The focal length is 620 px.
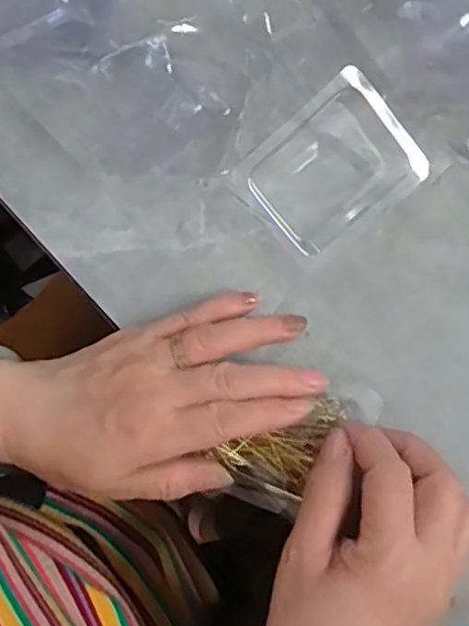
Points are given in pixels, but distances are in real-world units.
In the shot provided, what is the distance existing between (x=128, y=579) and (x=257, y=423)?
18.5 centimetres

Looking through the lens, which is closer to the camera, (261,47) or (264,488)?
(264,488)

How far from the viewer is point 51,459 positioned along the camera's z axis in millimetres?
316

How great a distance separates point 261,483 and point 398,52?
267mm

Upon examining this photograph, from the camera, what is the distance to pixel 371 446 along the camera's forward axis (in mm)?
294

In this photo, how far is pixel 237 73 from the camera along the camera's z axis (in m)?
0.367

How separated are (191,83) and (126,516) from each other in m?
0.287

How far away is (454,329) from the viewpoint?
1.153 ft

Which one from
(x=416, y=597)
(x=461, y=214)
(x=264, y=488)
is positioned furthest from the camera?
(x=461, y=214)

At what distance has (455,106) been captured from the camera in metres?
0.367

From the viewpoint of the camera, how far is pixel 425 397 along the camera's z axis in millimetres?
347

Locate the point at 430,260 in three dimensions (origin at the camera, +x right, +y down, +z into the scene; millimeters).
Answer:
(113, -30, 355)

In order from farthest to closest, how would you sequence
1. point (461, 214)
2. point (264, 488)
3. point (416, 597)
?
point (461, 214), point (264, 488), point (416, 597)

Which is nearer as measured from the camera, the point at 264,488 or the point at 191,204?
the point at 264,488

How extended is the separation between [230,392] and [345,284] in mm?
97

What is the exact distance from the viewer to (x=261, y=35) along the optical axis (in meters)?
0.370

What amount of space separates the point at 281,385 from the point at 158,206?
0.128 metres

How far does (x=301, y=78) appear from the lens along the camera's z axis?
0.371 meters

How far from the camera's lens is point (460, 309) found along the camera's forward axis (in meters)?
0.353

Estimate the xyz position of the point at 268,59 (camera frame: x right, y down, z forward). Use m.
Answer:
(0.021, -0.156, 0.370)

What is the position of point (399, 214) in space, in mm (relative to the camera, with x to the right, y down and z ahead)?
(96, -57, 358)

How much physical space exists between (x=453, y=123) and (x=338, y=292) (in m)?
0.126
